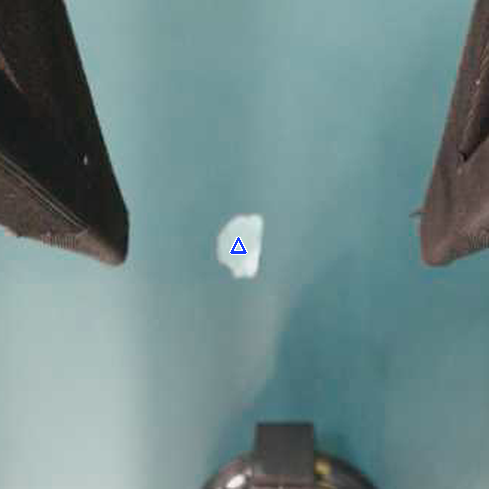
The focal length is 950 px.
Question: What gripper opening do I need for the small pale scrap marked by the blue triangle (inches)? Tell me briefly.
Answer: roughly 0.5 inches

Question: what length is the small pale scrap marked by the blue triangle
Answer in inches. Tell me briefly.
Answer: It measures roughly 0.7 inches.

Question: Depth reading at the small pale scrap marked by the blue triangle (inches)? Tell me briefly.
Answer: Estimated at 10.4 inches.

